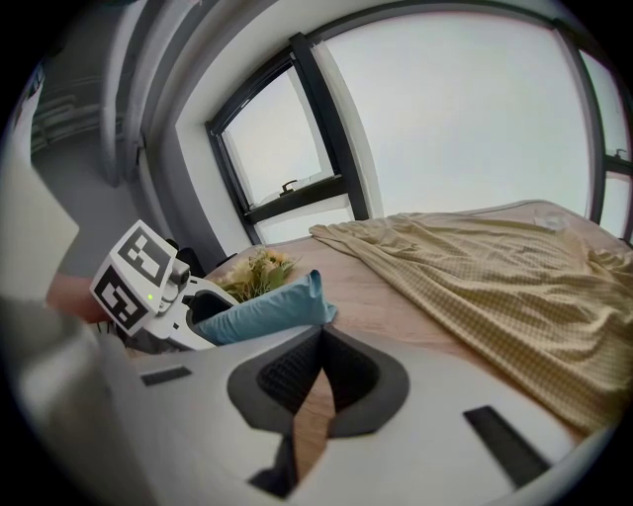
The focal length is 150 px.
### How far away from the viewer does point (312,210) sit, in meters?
0.934

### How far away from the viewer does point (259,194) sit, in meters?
1.081

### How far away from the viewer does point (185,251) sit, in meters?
0.949

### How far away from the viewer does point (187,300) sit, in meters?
0.149

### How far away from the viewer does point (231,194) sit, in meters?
1.047

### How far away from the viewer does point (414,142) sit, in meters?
0.549

